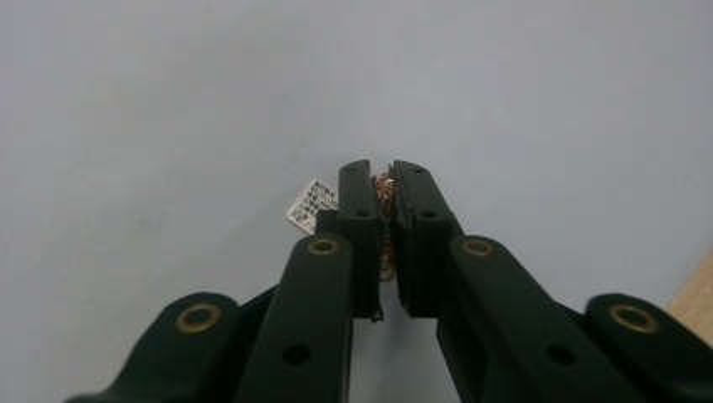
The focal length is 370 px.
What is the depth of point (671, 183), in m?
0.123
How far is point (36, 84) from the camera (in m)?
0.118
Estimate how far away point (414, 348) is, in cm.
10.5
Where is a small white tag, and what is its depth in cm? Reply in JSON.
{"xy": [318, 198], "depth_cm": 11.4}
